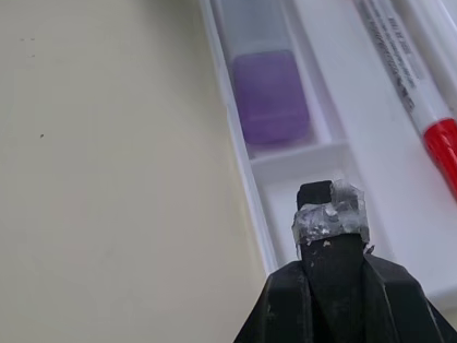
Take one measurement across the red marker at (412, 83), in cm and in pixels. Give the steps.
Physical size ≈ 1.3 cm
Opposite edges: (398, 91), (428, 75)
Apparent size = √((428 - 398)² + (91 - 75)²) = 34 px
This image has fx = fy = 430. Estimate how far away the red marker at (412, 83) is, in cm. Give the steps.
Depth = focal length × physical size / apparent size = 430 × 1.3 / 34 = 16.4 cm
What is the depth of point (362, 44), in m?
0.184
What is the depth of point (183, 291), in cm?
14.4
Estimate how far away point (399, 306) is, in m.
0.073
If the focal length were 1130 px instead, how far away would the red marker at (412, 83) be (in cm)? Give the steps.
Depth = focal length × physical size / apparent size = 1130 × 1.3 / 34 = 43.2 cm
